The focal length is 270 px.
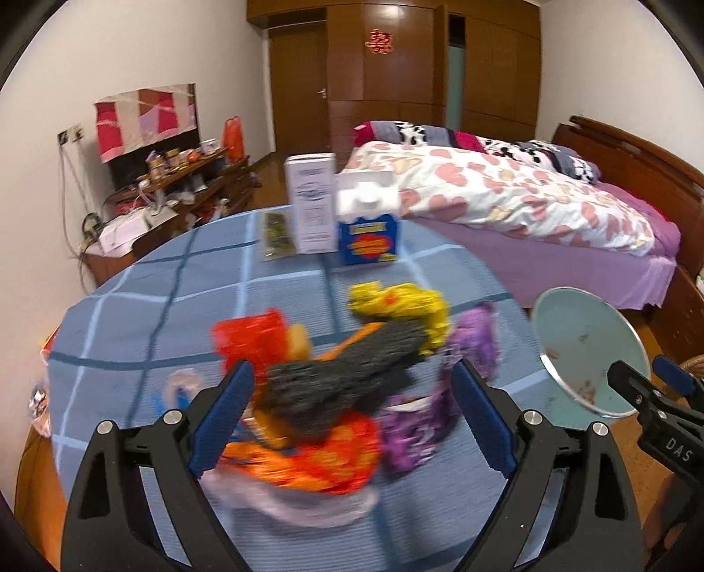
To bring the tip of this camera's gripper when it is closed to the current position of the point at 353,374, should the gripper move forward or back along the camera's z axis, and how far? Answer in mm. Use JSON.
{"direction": "forward", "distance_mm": 23}

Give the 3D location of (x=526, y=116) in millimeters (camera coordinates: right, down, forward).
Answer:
(2275, -2259, 2458)

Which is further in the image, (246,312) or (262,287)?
(262,287)

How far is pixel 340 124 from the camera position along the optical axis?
287.1cm

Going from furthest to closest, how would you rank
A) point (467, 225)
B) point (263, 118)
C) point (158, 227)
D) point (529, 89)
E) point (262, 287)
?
point (263, 118)
point (529, 89)
point (158, 227)
point (467, 225)
point (262, 287)

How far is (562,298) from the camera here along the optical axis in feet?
1.040

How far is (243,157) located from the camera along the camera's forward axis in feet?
6.076

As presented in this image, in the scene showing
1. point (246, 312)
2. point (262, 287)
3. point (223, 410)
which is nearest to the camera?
point (223, 410)

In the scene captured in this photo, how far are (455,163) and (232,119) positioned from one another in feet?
5.761

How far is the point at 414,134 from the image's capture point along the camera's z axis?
55.66 inches

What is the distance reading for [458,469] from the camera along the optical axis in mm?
147

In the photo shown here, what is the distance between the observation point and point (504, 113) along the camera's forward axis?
251.3 centimetres

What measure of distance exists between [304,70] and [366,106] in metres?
1.166

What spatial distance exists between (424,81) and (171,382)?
3460 mm

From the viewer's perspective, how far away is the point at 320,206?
324mm

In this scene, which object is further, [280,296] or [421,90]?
[421,90]

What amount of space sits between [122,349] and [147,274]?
0.144 m

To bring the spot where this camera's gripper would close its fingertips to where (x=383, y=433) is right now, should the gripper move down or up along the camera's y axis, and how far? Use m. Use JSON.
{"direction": "down", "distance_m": 0.059}

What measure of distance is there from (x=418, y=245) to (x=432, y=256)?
31 mm

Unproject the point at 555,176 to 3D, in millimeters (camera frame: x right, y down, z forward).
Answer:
(1157, -646, 1129)

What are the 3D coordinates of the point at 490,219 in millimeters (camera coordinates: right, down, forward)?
(414, -208, 720)

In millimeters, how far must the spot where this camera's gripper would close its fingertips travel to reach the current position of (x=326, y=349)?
118

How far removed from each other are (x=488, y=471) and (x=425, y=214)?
707mm

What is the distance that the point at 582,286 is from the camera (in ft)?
2.693

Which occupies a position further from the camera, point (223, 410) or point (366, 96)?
point (366, 96)

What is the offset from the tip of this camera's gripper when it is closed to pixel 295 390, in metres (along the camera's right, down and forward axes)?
(-0.030, 0.018, 0.003)

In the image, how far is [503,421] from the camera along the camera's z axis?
0.221ft
